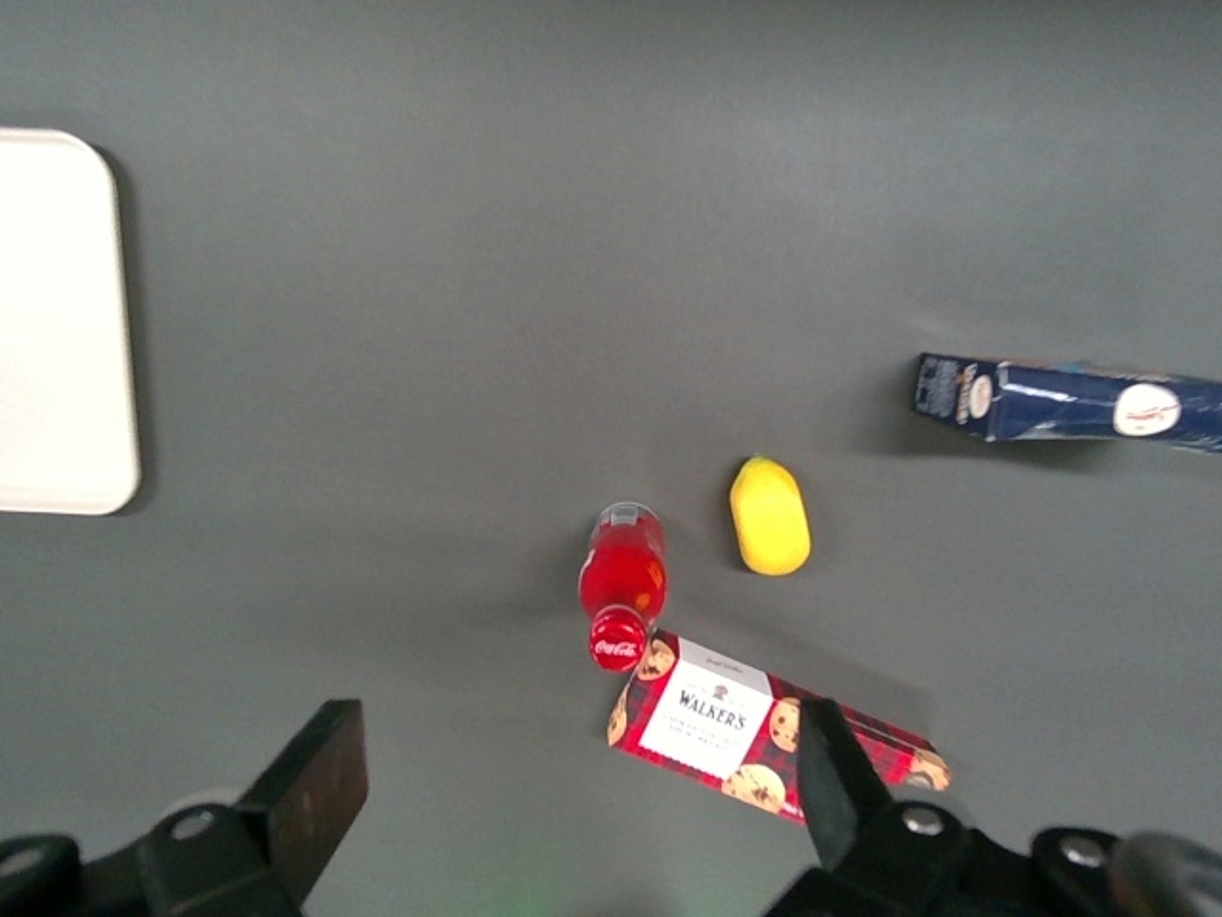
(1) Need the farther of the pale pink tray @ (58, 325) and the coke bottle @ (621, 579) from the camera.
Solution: The pale pink tray lies farther out.
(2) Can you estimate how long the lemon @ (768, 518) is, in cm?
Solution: close to 8.4 centimeters
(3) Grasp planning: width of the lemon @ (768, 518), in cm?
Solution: I'd estimate 4.8 centimeters.
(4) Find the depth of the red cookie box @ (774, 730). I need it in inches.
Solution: Looks like 19.9 inches.
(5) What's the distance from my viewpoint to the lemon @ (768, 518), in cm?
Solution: 48.9 centimeters or so.
